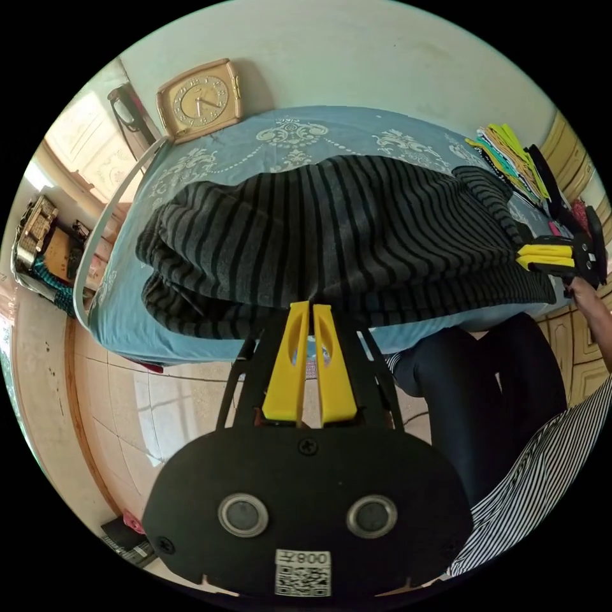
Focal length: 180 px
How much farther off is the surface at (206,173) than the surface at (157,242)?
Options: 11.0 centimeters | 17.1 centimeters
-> 17.1 centimeters
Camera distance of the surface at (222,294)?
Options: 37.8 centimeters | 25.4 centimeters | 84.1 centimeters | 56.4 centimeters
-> 25.4 centimeters
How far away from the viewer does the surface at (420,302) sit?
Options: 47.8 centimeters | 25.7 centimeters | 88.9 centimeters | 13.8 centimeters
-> 25.7 centimeters
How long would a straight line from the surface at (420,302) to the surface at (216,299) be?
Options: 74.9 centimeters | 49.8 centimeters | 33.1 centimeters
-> 33.1 centimeters
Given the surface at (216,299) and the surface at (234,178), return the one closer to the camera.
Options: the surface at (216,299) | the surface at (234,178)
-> the surface at (216,299)
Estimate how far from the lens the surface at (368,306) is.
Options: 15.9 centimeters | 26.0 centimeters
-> 26.0 centimeters
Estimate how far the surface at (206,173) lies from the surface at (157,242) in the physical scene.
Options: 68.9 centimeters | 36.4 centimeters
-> 36.4 centimeters
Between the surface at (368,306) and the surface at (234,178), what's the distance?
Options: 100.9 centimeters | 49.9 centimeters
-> 49.9 centimeters
